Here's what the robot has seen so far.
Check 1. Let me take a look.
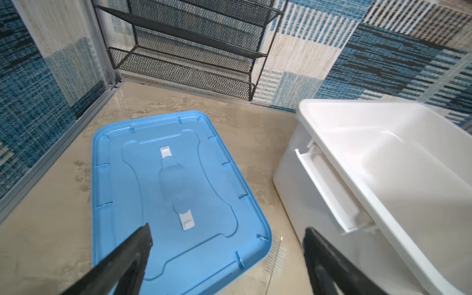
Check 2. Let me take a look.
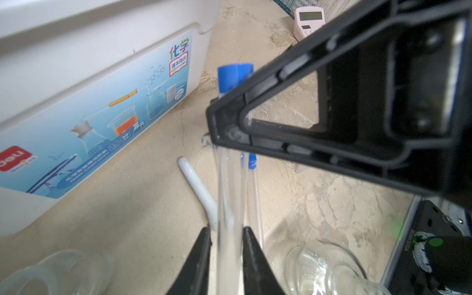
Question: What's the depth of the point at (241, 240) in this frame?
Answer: 3.3 inches

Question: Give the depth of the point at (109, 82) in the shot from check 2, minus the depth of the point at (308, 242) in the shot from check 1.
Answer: 1.2 inches

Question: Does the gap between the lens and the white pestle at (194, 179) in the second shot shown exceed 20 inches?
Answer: no

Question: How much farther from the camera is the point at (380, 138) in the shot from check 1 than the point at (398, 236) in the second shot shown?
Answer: 4.8 inches

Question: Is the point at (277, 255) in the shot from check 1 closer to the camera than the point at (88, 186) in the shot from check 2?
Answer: no

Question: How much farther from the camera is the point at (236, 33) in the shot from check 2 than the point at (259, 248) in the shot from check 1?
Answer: 4.6 inches

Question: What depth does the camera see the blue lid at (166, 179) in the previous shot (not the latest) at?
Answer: 12.1 inches

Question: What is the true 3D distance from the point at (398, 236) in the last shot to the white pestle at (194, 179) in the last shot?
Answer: 12.9 inches

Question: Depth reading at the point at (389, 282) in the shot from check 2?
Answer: 8.9 inches

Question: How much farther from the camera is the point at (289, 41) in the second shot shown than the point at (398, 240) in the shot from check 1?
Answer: 11.5 inches

